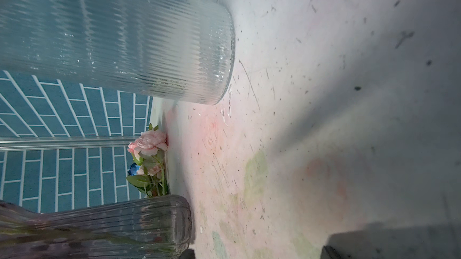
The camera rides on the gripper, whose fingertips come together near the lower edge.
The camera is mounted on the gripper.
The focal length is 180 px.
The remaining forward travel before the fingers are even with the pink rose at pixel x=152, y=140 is 315 mm.
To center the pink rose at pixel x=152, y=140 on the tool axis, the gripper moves 234 mm left and 76 mm down.
